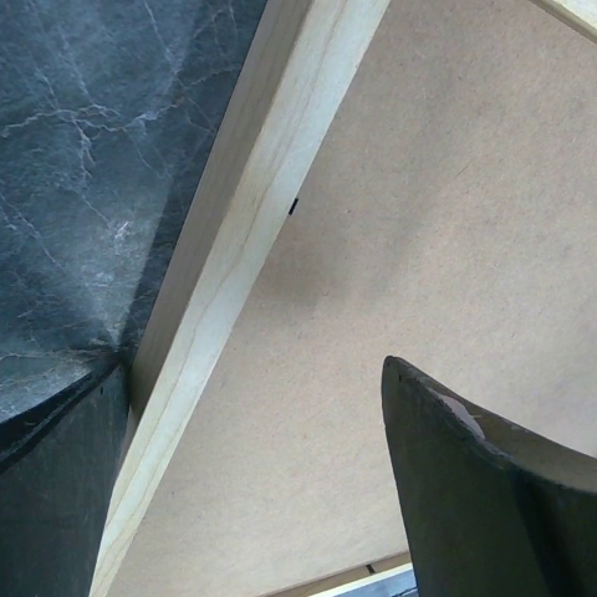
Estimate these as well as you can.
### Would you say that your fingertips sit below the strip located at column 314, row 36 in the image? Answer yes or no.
Yes.

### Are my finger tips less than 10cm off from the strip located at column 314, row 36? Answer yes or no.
Yes.

